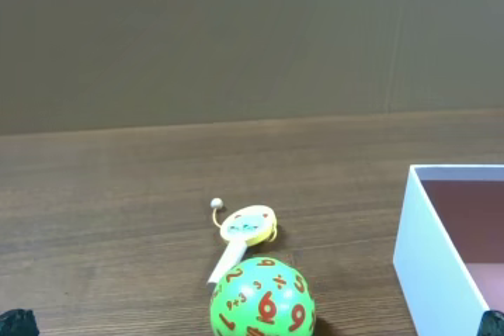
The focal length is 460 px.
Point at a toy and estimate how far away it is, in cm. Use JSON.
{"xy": [263, 304], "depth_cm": 25.7}
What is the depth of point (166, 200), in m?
0.46
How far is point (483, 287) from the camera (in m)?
0.35
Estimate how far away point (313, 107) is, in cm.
63.9
